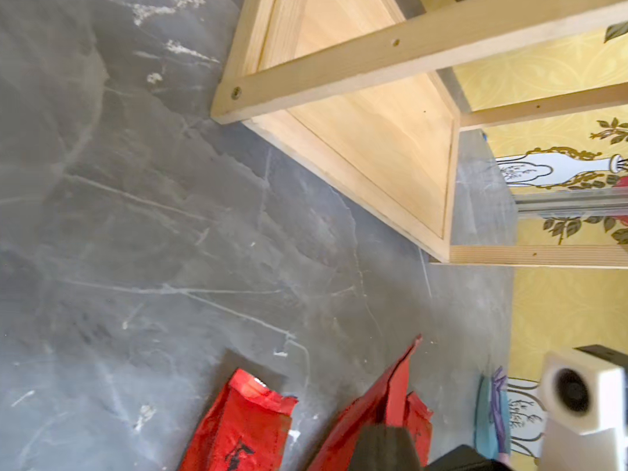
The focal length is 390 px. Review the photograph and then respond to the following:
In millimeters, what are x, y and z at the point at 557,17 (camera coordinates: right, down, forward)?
(75, -63, 108)

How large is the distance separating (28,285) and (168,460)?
0.101 m

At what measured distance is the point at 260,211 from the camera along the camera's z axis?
9.90 inches

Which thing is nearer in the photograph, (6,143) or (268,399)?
(6,143)

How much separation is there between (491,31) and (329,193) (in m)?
0.189

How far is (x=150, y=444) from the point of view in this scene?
7.89 inches

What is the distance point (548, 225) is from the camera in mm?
807

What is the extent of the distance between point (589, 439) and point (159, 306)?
0.722 ft

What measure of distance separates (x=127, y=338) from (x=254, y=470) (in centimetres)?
9.3

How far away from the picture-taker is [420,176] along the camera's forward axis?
1.252 ft

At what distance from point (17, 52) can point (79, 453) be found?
149 mm

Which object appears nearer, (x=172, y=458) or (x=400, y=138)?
(x=172, y=458)

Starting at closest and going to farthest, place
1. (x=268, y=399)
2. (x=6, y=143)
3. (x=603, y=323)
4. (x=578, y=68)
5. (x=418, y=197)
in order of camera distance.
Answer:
1. (x=6, y=143)
2. (x=268, y=399)
3. (x=418, y=197)
4. (x=578, y=68)
5. (x=603, y=323)

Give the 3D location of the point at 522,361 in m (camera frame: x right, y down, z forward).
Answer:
(0.434, 0.244, 0.750)

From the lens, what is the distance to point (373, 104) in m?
0.314

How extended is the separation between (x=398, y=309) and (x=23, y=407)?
0.943 feet

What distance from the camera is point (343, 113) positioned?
28.2 cm

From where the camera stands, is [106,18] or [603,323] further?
[603,323]

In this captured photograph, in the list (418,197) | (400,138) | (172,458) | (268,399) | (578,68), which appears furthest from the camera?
(578,68)

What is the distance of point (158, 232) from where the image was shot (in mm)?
203

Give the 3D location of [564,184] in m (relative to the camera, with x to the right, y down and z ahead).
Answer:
(0.536, -0.103, 0.752)

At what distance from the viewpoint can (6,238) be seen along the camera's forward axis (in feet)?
0.530

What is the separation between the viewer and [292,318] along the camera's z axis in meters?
0.271
